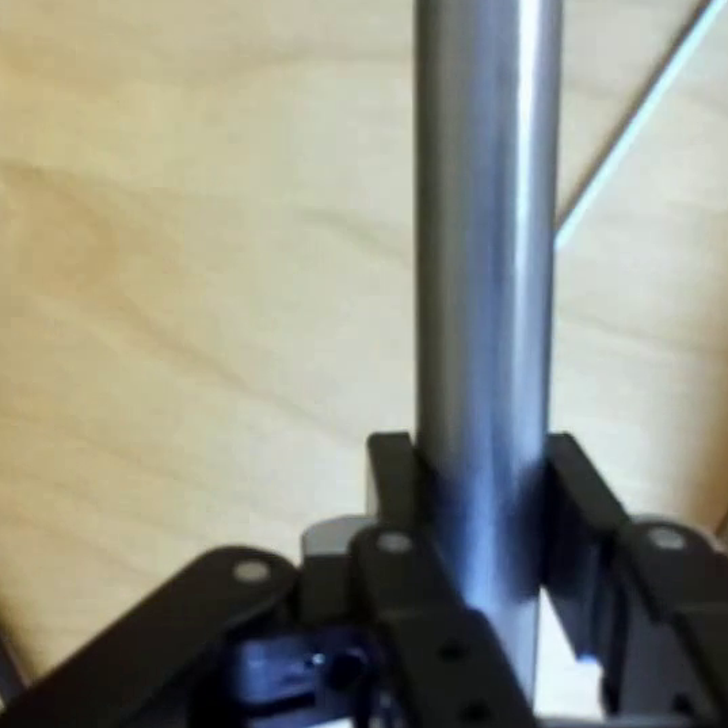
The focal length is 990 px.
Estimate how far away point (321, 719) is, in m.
0.123
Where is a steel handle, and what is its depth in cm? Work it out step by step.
Position in the image: (488, 221)
Edges: (416, 329), (551, 329)
Apparent size = 551 - 416 = 135 px
Physical size: about 2.0 cm
Distance from the camera = focal length * physical size / apparent size = 990 * 2.0 / 135 = 14.7 cm
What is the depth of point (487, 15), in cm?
13.5
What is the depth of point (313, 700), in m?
0.122
